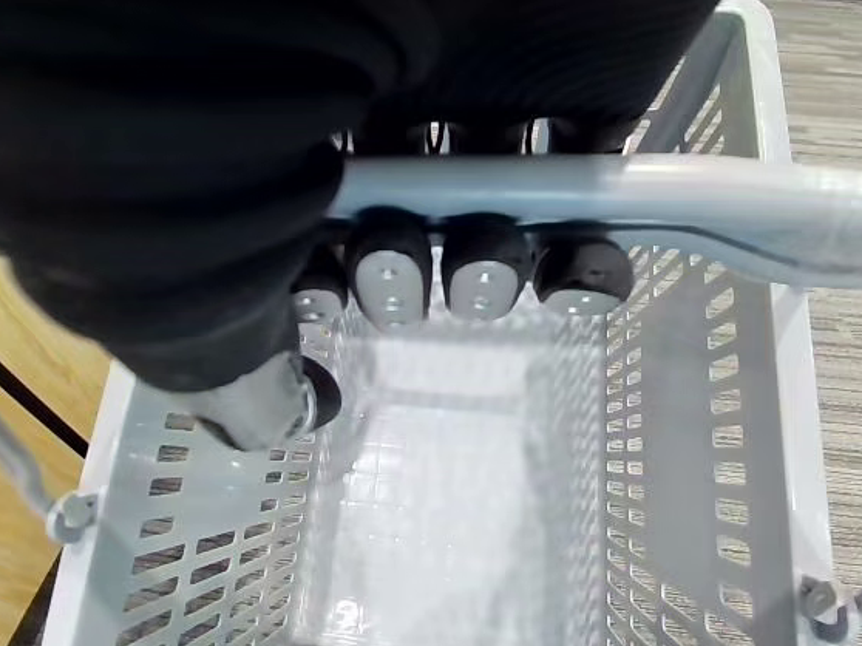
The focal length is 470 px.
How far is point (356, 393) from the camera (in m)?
0.37
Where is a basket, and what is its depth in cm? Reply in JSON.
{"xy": [597, 506], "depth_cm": 33.1}
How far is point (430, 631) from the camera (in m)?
0.32
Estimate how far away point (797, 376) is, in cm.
14.3
